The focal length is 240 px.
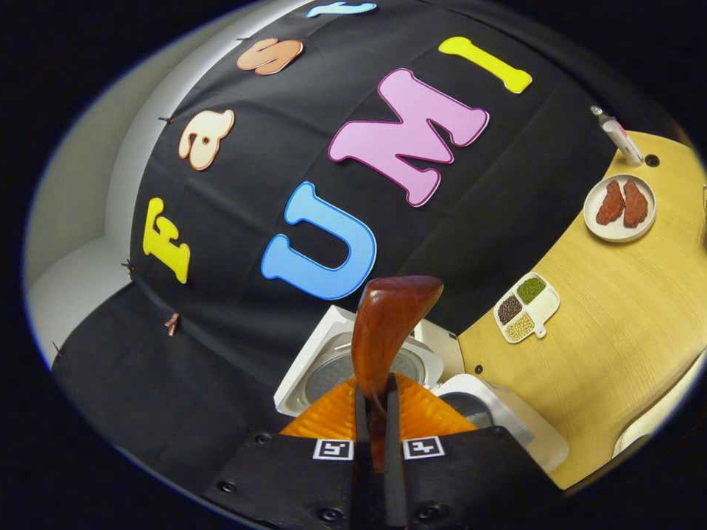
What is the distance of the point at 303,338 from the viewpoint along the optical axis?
68.5cm

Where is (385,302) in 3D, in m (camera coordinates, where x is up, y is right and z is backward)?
(-0.017, 0.013, -0.094)

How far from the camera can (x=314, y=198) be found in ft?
1.907

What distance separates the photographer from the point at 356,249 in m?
0.615

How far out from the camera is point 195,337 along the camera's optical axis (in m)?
0.696

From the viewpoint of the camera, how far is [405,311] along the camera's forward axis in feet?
0.316

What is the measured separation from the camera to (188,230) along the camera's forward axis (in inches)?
25.26

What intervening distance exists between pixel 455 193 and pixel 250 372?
0.907 metres

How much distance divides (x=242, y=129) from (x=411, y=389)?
0.773m

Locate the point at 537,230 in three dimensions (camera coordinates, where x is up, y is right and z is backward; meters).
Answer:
(0.115, 0.502, -0.496)

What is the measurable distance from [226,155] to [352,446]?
0.782 meters

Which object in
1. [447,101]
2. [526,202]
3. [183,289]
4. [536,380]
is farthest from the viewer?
[183,289]

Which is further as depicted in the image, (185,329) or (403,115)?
(185,329)

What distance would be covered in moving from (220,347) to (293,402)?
1.813ft

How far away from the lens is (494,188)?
0.484 meters

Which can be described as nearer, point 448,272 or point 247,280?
point 448,272

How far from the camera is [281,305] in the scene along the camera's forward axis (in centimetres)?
67.1

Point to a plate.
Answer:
(619,208)
